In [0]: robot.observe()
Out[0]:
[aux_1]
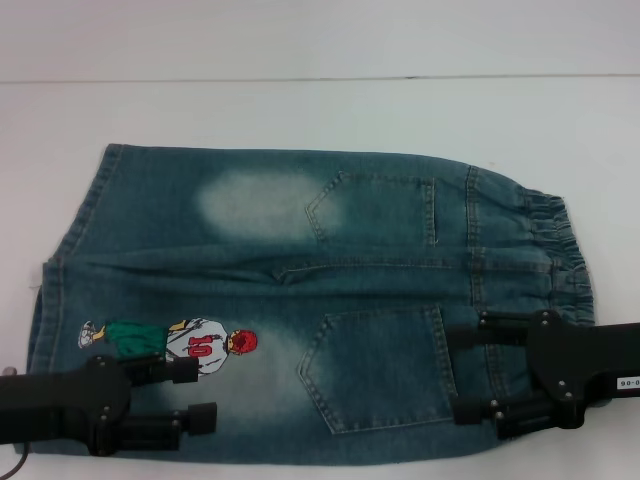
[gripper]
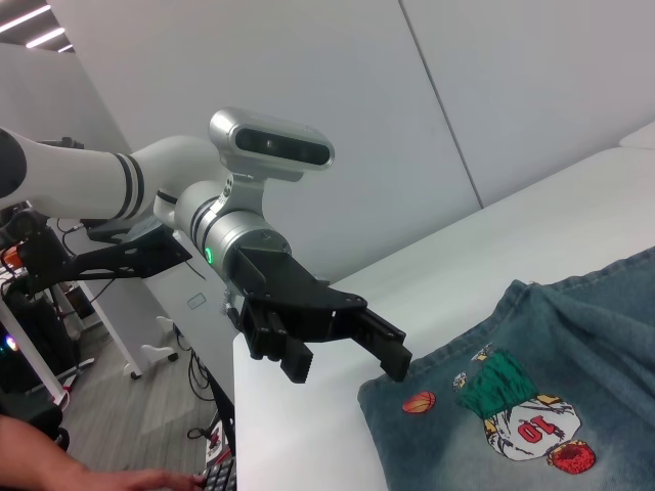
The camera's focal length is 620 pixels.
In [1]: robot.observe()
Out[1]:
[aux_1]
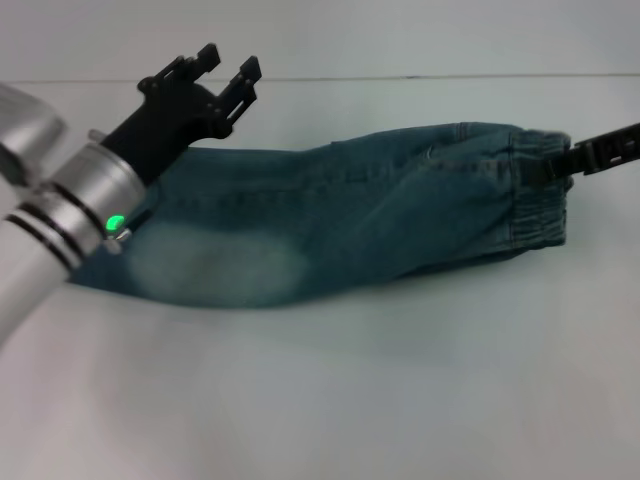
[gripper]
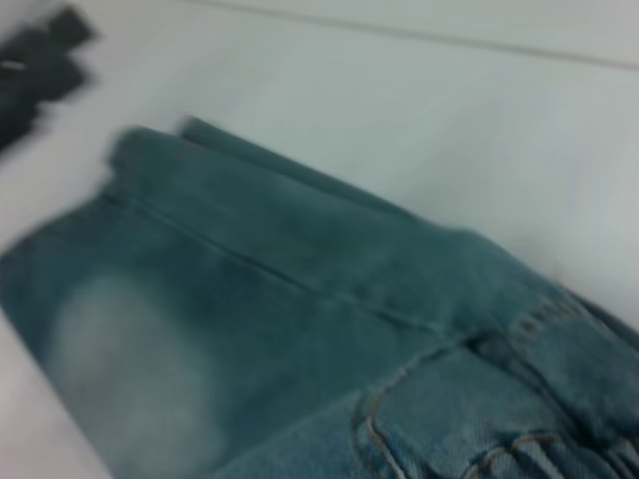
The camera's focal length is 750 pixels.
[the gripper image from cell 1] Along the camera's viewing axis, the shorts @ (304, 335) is 40.8 cm out.
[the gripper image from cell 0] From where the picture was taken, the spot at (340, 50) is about 77.5 cm away.
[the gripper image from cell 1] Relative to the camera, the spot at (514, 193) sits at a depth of 39.9 cm.
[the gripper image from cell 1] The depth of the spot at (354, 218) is 44.0 cm.
